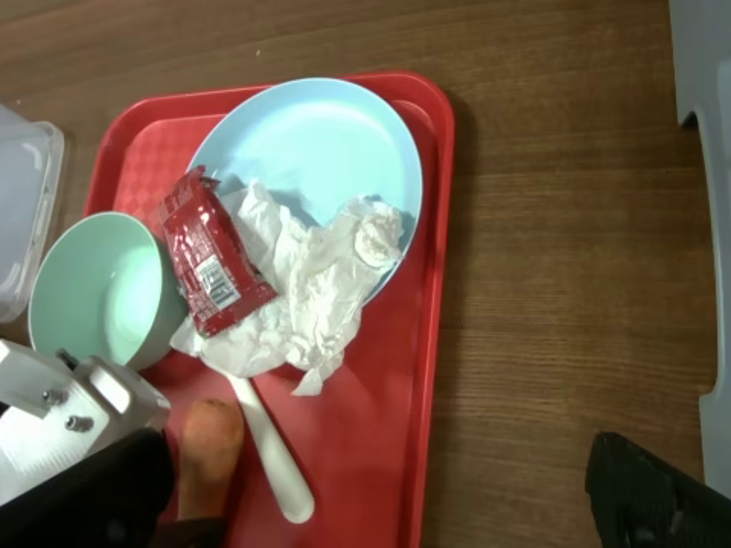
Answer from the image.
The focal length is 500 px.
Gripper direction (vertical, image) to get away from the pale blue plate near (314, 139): down.
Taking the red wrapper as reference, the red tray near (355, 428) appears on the right side in the photo.
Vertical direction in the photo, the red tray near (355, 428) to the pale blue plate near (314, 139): up.
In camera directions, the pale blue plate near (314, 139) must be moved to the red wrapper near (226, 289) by 2.0 inches to the left, 4.2 inches down and 1.9 inches back.
